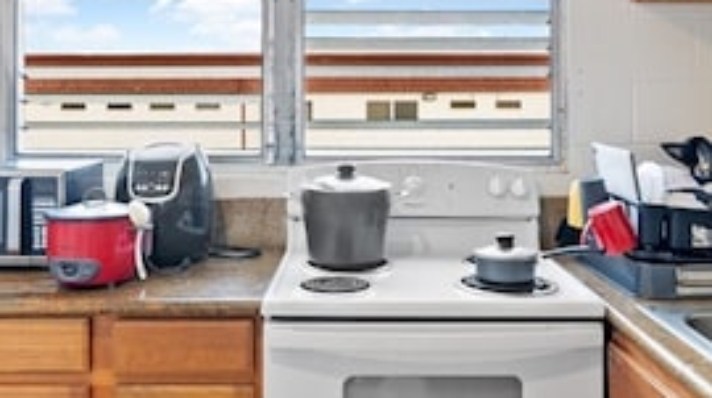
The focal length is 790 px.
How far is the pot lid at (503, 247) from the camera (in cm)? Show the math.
Opposite edges: (469, 255), (539, 255)
Real span ≈ 16.1 cm
Span in pixels = 539 - 469 = 70 px
Depth = focal length * real span / span in pixels = 790 * 16.1 / 70 = 181.7 cm
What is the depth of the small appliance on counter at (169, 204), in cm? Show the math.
Opposite edges: (165, 143), (165, 268)
Real span ≈ 33.4 cm
Span in pixels = 268 - 143 = 125 px
Depth = focal length * real span / span in pixels = 790 * 33.4 / 125 = 211.1 cm
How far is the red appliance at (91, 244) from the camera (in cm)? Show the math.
Opposite edges: (44, 238), (149, 238)
Real span ≈ 24.6 cm
Span in pixels = 149 - 44 = 105 px
Depth = focal length * real span / span in pixels = 790 * 24.6 / 105 = 185.1 cm
